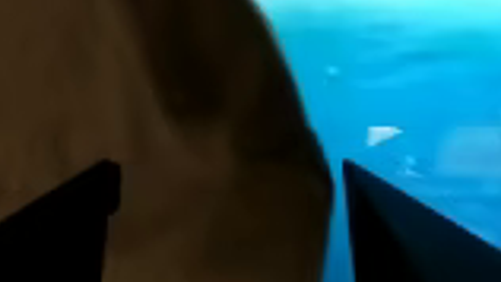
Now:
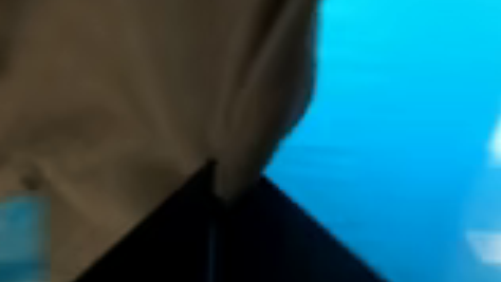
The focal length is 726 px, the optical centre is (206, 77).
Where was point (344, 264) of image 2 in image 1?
on the gripper
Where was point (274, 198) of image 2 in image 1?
on the gripper
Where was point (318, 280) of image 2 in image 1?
on the gripper
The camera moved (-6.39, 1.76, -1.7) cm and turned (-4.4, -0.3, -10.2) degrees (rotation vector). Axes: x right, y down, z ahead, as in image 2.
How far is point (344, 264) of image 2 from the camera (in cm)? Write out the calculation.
In image 1: it moves with the camera, so can't triangulate
Depth: about 11.4 cm
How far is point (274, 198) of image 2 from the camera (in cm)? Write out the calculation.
In image 1: it moves with the camera, so can't triangulate
Depth: about 14.2 cm
